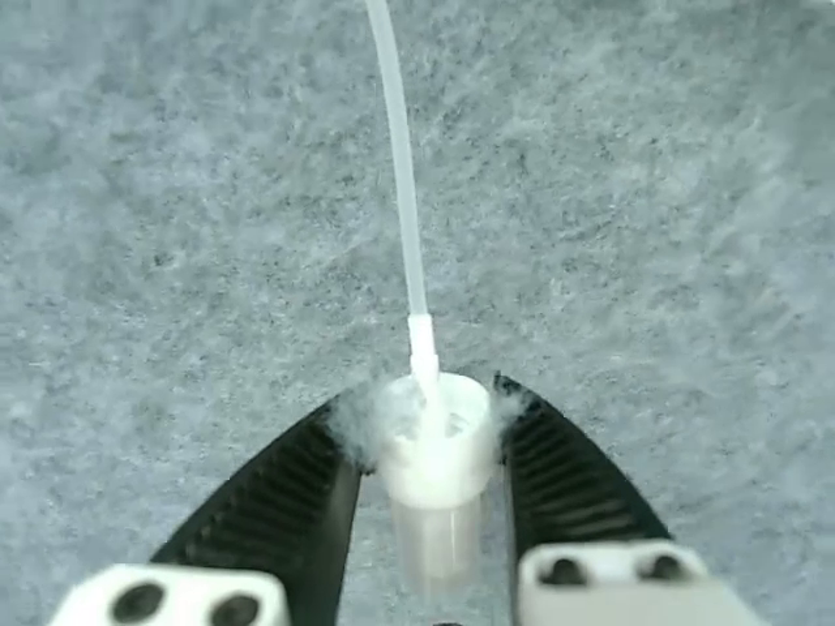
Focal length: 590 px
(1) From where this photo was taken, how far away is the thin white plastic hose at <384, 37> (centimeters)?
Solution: 12.4
